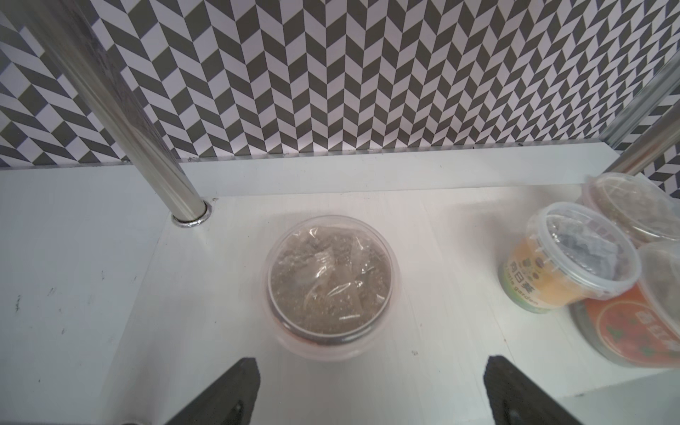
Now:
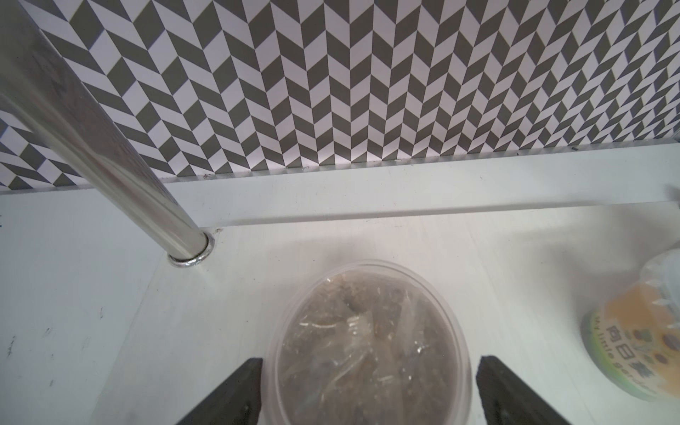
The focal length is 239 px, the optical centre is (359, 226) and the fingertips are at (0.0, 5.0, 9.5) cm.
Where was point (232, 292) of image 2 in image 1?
[230, 245]
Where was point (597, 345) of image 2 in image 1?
[506, 278]
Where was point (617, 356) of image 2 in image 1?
[515, 282]
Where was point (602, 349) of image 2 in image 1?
[508, 279]
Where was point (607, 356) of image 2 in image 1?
[511, 283]
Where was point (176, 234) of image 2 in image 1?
[182, 199]
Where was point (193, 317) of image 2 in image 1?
[198, 264]
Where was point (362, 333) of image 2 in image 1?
[328, 261]
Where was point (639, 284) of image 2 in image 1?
[526, 229]
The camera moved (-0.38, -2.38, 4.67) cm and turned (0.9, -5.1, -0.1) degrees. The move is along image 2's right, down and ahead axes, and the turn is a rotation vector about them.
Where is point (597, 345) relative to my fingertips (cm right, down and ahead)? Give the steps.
In image 1: (506, 278)
Lens distortion: small
Without the rotation = (506, 278) rotated by (-0.9, 5.1, 0.1) degrees = (538, 286)
Parallax in x = 538 - 597 = -59 px
Pixels from centre = 538 - 359 = 179 px
Depth = (focal length * move right - pixels from centre * move ahead) / parallax = (239 * (-0.38) - 179 * 4.67) / (-59) = (-90.82 - 835.93) / (-59) = -926.75 / (-59) = 15.7 cm
Right of the camera: about 15.7 cm
Down from the camera: about 7.3 cm
Offset = (right, down, depth) - fingertips = (15.7, 7.3, 15.7) - (0.0, 5.0, 9.5) = (15.7, 2.3, 6.2) cm
Between the fingers? no
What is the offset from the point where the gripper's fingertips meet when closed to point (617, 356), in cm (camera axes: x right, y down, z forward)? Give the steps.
In image 1: (515, 282)
Lens distortion: small
Without the rotation = (515, 282) rotated by (-0.9, 5.1, 0.1) degrees = (548, 290)
Parallax in x = 548 - 617 = -69 px
Pixels from centre = 548 - 359 = 189 px
Depth = (focal length * move right - pixels from centre * move ahead) / parallax = (239 * (-0.38) - 189 * 4.67) / (-69) = (-90.82 - 882.63) / (-69) = -973.45 / (-69) = 14.1 cm
Right of the camera: about 15.3 cm
Down from the camera: about 7.2 cm
Offset = (right, down, depth) - fingertips = (15.3, 7.2, 14.1) - (0.0, 5.0, 9.5) = (15.3, 2.2, 4.6) cm
Between the fingers? no
